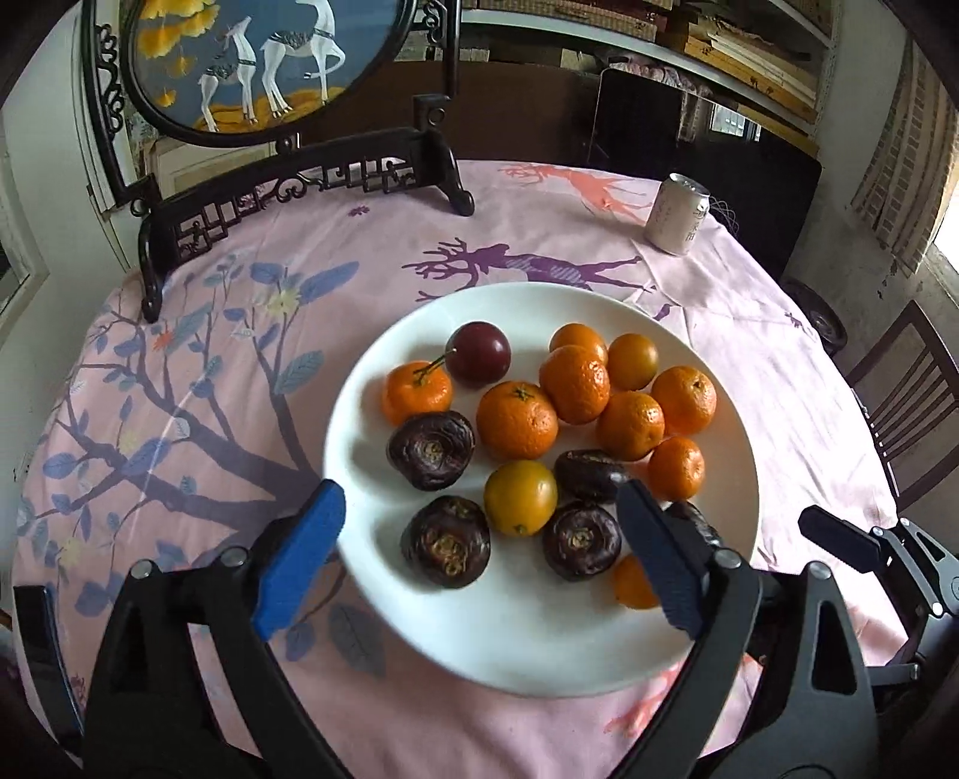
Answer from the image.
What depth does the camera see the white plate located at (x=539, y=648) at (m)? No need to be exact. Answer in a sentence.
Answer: Measured from the camera, the white plate located at (x=539, y=648) is 0.14 m away.
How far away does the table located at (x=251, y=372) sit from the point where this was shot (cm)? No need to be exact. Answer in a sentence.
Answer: The distance from the camera to the table located at (x=251, y=372) is 24 cm.
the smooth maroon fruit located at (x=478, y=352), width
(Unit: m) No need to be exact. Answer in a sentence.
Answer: The true width of the smooth maroon fruit located at (x=478, y=352) is 0.04 m.
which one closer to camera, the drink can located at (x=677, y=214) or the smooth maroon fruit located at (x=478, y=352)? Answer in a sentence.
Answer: From the camera's viewpoint, the closer of the drink can located at (x=677, y=214) and the smooth maroon fruit located at (x=478, y=352) is the smooth maroon fruit.
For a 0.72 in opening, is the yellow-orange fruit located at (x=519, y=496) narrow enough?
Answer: Nope
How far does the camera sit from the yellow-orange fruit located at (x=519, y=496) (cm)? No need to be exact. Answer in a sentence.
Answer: Measured from the camera, the yellow-orange fruit located at (x=519, y=496) is 16 cm away.
